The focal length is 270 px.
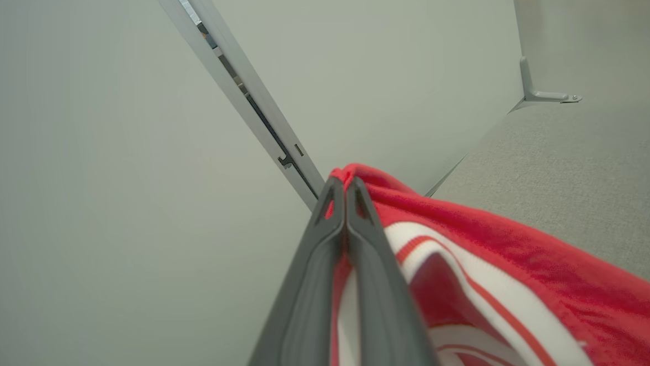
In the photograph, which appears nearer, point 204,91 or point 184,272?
point 204,91

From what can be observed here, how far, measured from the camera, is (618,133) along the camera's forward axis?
42.4 centimetres

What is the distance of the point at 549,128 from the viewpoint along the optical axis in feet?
1.715

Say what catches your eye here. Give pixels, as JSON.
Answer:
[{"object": "garment", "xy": [508, 257]}]

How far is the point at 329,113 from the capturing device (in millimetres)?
666

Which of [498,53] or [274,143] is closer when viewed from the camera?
[274,143]

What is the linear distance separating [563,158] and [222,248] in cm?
68.9

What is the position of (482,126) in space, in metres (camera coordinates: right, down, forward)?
(0.594, -0.211, 0.981)

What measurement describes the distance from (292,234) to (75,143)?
464mm

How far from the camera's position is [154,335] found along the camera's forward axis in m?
0.586

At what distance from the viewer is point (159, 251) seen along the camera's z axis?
21.90 inches

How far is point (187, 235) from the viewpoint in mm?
576

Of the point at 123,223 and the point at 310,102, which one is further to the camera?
the point at 310,102

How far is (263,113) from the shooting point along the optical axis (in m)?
0.598

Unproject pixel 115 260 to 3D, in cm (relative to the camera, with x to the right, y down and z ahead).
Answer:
(-39.6, 14.6, 52.1)

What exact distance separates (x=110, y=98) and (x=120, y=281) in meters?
0.346

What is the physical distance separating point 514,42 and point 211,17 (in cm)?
108.9

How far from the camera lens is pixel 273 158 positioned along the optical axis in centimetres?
63.1
